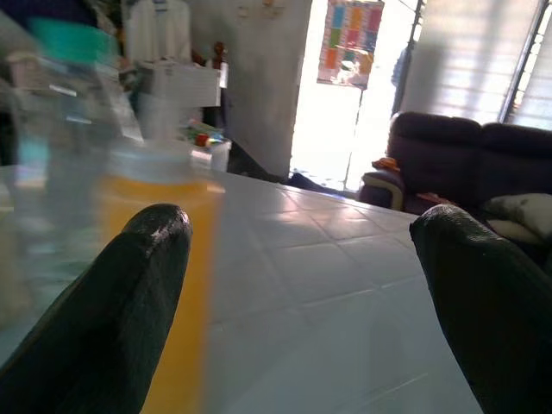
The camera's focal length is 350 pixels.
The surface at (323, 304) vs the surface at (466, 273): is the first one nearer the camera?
No
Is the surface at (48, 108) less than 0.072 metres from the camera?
No
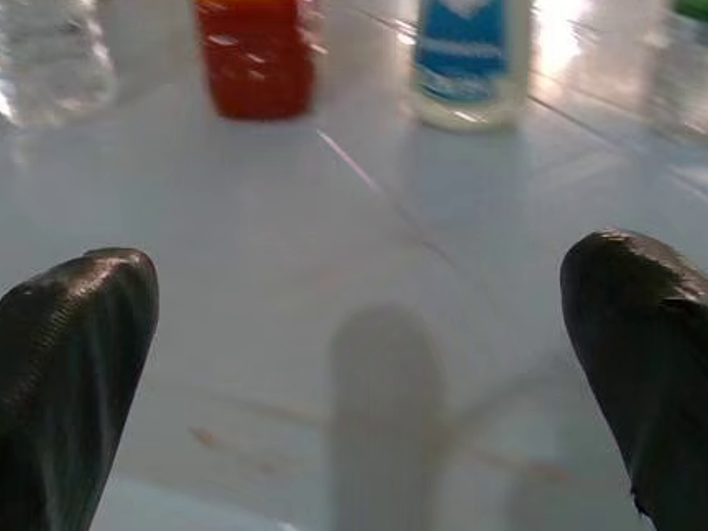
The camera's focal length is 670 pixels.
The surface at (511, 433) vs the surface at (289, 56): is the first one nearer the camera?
Yes
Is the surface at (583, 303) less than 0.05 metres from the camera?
No
